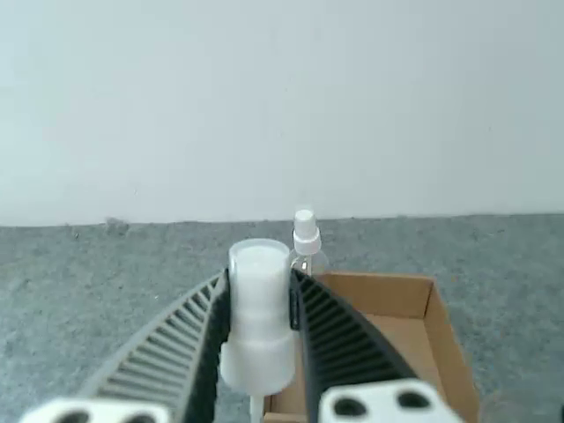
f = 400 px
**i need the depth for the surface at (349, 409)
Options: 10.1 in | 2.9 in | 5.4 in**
2.9 in

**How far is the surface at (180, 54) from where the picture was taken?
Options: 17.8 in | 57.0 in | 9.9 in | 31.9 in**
17.8 in

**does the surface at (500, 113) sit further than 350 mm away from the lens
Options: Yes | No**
Yes

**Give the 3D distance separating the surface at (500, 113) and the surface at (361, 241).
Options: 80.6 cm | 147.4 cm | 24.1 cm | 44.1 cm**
24.1 cm

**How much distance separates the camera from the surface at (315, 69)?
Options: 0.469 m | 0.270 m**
0.469 m

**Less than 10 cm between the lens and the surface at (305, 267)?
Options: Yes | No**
No

